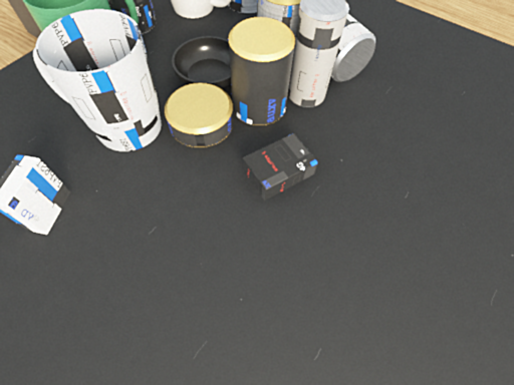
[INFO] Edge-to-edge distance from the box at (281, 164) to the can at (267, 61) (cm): 4 centimetres
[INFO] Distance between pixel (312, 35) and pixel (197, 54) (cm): 20 centimetres
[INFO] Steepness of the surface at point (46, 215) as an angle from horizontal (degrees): 90 deg
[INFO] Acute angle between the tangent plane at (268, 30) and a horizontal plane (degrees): 0 deg
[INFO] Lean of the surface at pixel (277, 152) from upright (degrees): 90 deg
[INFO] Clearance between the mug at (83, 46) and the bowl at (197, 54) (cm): 5 centimetres
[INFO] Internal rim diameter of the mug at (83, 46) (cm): 9 centimetres
